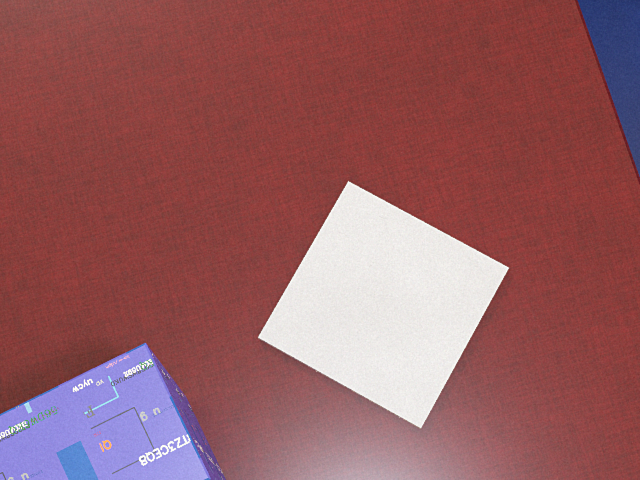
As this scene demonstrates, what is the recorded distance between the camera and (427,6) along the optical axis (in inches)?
32.60

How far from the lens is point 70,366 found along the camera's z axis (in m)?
0.79

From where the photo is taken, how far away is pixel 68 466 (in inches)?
23.96

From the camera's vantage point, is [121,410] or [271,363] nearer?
[121,410]

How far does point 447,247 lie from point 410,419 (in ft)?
0.29

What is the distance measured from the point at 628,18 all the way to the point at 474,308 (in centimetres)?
75.2

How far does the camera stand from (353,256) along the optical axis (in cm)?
79.3

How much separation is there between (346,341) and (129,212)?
131mm

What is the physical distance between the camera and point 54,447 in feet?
2.00

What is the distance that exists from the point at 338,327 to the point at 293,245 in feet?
0.16

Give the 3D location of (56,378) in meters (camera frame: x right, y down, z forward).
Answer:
(-0.133, 0.070, 0.785)

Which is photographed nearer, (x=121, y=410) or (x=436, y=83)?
(x=121, y=410)

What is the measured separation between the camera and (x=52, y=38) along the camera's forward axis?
2.713 feet

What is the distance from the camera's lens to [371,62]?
82.1 centimetres

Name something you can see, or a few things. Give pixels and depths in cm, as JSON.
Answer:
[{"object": "tile", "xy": [383, 304], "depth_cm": 78.7}]

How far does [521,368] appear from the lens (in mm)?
783

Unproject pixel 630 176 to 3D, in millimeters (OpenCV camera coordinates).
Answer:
(161, -33, 805)
